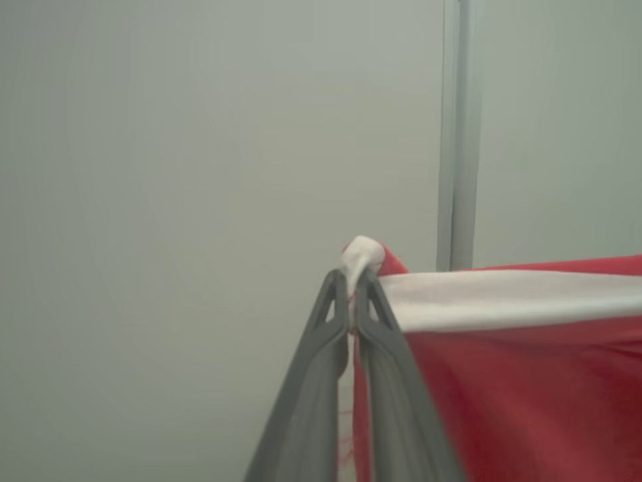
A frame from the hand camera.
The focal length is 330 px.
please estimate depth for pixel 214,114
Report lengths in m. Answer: 0.393m
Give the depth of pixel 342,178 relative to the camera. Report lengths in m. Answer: 0.444m
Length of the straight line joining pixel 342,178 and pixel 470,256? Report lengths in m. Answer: 0.255m
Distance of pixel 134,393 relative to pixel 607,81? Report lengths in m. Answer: 0.887m
